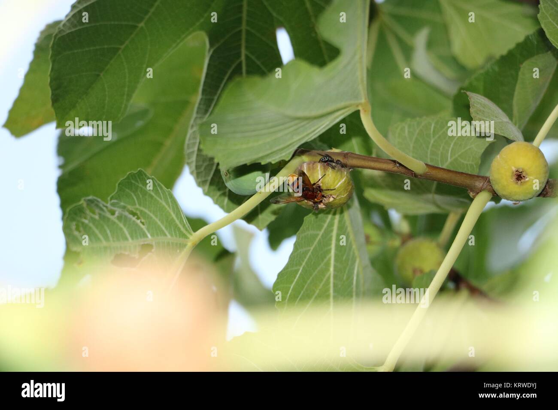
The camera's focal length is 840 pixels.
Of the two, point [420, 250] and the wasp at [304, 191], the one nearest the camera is the wasp at [304, 191].
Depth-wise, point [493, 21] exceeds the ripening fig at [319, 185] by 19.3 cm.
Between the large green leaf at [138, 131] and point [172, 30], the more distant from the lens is the large green leaf at [138, 131].
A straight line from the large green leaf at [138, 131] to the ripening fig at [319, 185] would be 23.7 cm long.
